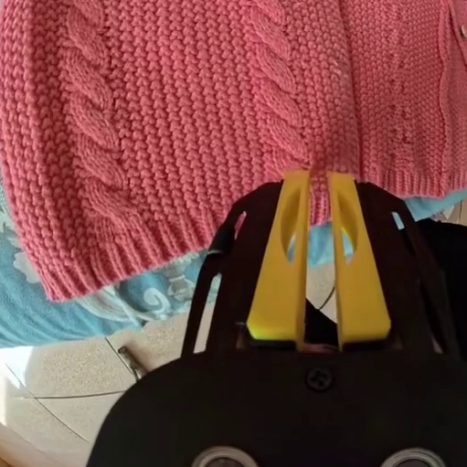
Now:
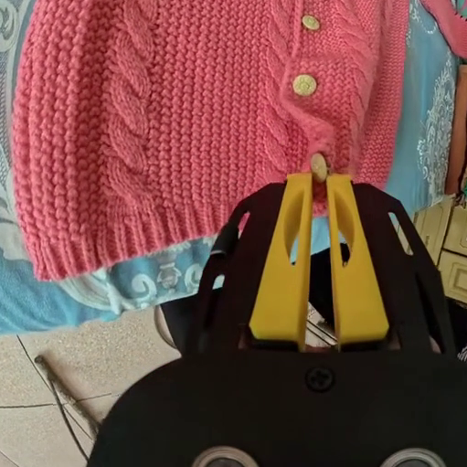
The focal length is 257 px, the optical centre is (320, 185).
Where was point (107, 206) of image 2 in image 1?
[94, 228]
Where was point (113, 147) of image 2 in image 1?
[86, 168]
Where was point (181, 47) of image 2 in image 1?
[139, 40]
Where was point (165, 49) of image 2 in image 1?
[121, 49]
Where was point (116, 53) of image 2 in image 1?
[69, 72]
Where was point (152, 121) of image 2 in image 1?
[121, 130]
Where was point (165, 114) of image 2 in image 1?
[135, 119]
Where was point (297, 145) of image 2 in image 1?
[318, 122]
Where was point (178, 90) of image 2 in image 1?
[145, 89]
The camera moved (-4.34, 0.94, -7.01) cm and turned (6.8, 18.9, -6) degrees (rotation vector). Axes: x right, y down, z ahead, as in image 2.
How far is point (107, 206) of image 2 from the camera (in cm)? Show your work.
Match in image 1: (94, 228)
Lens distortion: too large to triangulate
Estimated depth: about 14.4 cm
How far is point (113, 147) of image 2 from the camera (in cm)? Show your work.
Match in image 1: (86, 168)
Lens distortion: too large to triangulate
Estimated depth: about 14.3 cm
